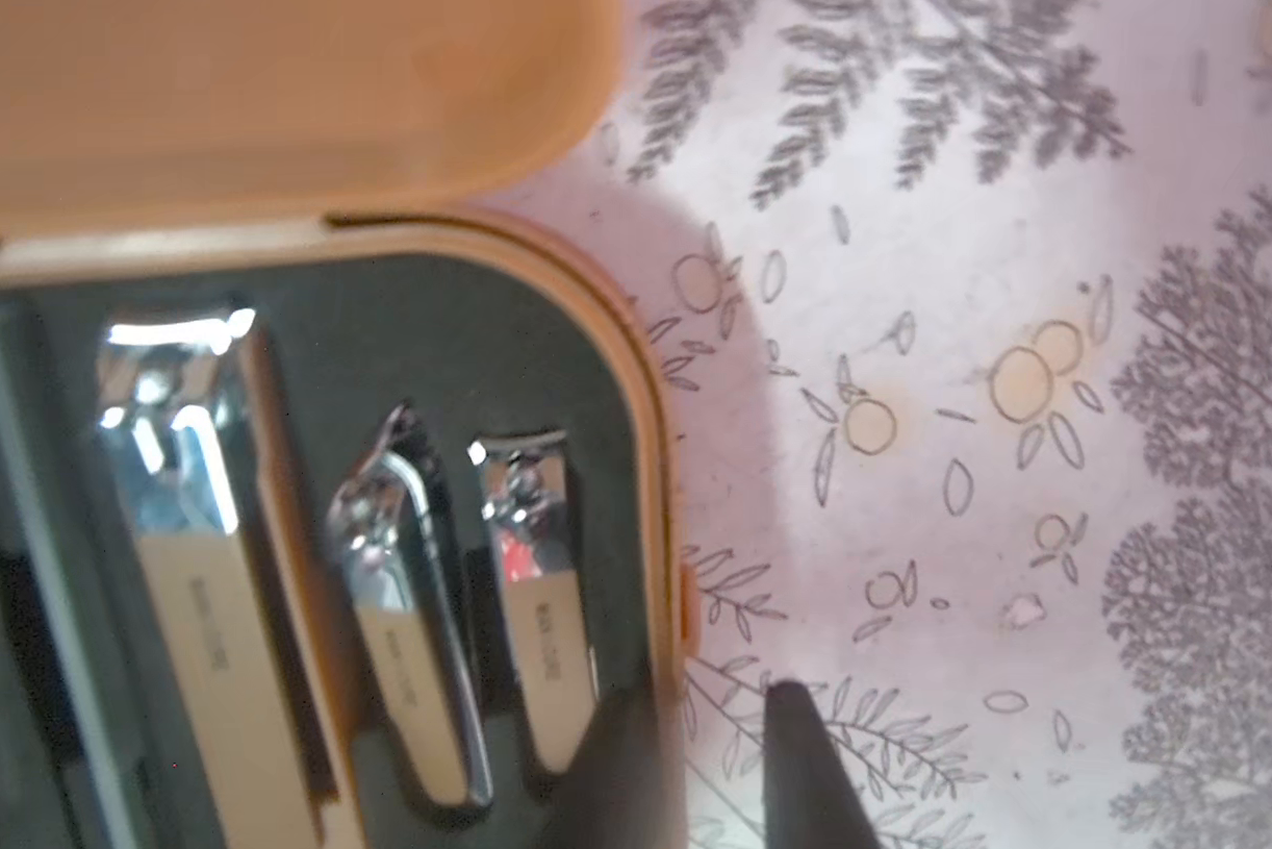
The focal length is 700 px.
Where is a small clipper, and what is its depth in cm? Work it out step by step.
Location: (526, 475)
Edges: (502, 608), (580, 598)
Span in pixels = sqrt((580 - 502)^2 + (608 - 598)^2) = 79 px
Physical span ≈ 1.2 cm
Distance from the camera = focal length * physical span / span in pixels = 700 * 1.2 / 79 = 10.6 cm
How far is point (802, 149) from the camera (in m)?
0.099
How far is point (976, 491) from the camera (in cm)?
11.2
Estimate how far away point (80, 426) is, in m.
0.090
